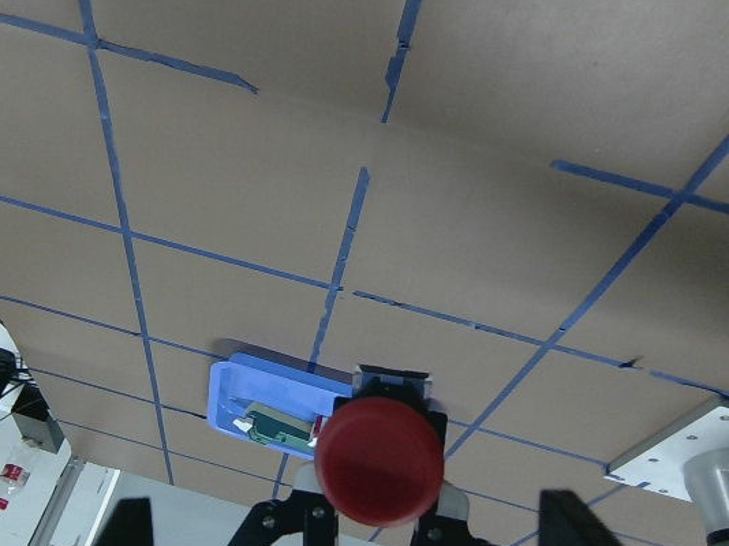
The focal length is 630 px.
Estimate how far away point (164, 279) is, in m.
0.761
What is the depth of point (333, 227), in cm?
61.2
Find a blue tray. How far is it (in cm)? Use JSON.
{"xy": [245, 380], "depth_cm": 92.4}
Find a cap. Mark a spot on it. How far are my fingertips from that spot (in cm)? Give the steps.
Where the fingertips would meet: pixel (342, 511), depth: about 16.0 cm
Cap: pixel (378, 456), depth: about 19.8 cm
Forward = object depth - fingertip depth = 19.8 - 16.0 = 3.8 cm
Right of the fingertips: about 1.4 cm
Down from the fingertips: about -0.3 cm
Distance = sqrt(forward^2 + right^2 + down^2) = sqrt(3.8^2 + 1.4^2 + (-0.3)^2) = 4.1 cm
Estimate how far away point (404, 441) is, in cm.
19.5
